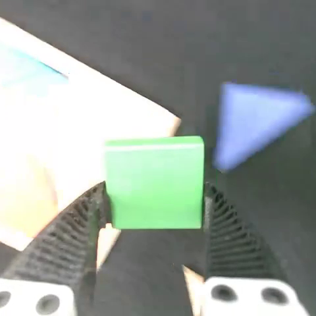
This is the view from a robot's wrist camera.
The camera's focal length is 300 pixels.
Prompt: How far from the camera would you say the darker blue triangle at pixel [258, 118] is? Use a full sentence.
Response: The depth of the darker blue triangle at pixel [258, 118] is 17.3 cm.

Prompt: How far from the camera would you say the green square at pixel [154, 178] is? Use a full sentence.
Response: The depth of the green square at pixel [154, 178] is 12.1 cm.

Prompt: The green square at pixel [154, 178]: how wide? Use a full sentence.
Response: The physical width of the green square at pixel [154, 178] comes out to 4.0 cm.

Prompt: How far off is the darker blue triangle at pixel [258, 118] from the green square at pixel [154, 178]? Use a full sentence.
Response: Taking depth into account, the green square at pixel [154, 178] and the darker blue triangle at pixel [258, 118] are 8.6 cm apart.

